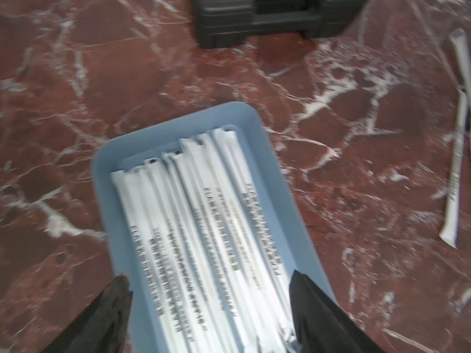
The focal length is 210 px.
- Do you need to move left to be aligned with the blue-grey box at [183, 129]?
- yes
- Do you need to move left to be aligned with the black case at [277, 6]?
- no
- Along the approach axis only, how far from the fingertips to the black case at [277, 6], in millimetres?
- Around 286 millimetres forward.
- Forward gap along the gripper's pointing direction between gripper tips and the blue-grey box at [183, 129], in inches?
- 7.0 inches ahead.
